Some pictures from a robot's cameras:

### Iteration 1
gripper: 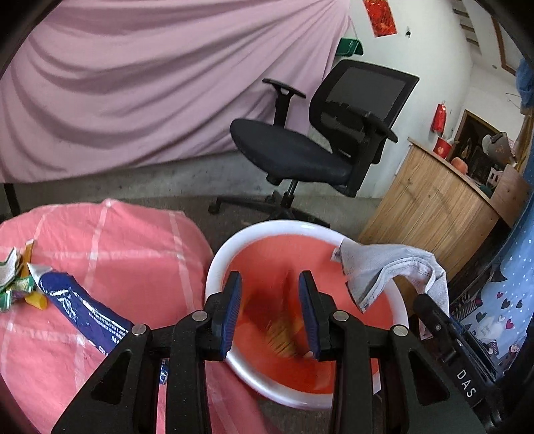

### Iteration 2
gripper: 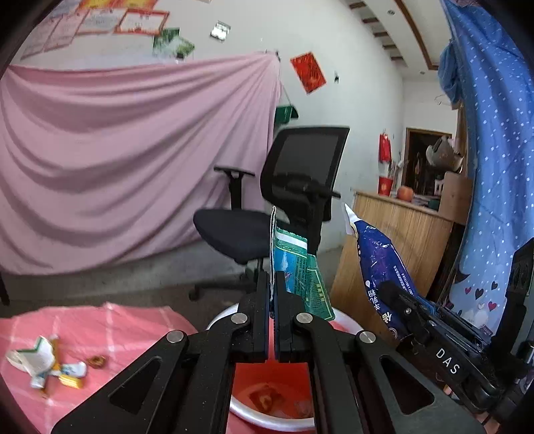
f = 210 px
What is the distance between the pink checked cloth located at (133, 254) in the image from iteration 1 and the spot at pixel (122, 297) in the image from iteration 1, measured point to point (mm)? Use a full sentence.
The 3D distance between the pink checked cloth located at (133, 254) in the image from iteration 1 and the spot at pixel (122, 297) in the image from iteration 1 comes to 56 mm.

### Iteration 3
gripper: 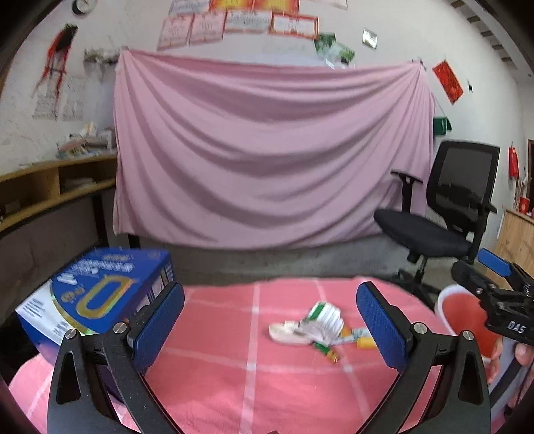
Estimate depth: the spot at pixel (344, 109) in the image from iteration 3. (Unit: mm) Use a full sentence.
The spot at pixel (344, 109) in the image from iteration 3 appears at a camera distance of 871 mm.
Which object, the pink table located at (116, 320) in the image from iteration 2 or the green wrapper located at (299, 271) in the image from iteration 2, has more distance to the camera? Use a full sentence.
Between the pink table located at (116, 320) in the image from iteration 2 and the green wrapper located at (299, 271) in the image from iteration 2, the object deeper in the scene is the pink table.
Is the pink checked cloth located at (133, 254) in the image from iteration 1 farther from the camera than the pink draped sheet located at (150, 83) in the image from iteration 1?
no
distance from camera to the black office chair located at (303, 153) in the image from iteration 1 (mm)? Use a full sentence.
The scene depth at the black office chair located at (303, 153) in the image from iteration 1 is 599 mm.
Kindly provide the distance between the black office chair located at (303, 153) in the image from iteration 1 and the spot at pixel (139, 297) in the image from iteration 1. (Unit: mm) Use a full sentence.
The spot at pixel (139, 297) in the image from iteration 1 lies at a distance from the black office chair located at (303, 153) in the image from iteration 1 of about 579 mm.
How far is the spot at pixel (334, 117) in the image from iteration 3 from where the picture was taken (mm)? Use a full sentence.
The camera sees the spot at pixel (334, 117) in the image from iteration 3 at a depth of 880 mm.
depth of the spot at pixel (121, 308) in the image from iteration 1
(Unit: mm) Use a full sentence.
Along the camera's viewing axis, the spot at pixel (121, 308) in the image from iteration 1 is 130 mm out.
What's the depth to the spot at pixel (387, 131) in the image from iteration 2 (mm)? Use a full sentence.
The spot at pixel (387, 131) in the image from iteration 2 is at a depth of 2305 mm.
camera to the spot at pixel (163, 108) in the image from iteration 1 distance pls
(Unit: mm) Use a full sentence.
The z-distance from the camera to the spot at pixel (163, 108) in the image from iteration 1 is 671 mm.
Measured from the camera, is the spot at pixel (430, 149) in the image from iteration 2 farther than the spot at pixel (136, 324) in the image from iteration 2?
yes
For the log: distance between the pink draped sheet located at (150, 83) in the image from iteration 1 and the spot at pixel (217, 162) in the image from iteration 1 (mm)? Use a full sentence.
A string stretched from the pink draped sheet located at (150, 83) in the image from iteration 1 to the spot at pixel (217, 162) in the image from iteration 1 would measure 555 mm.
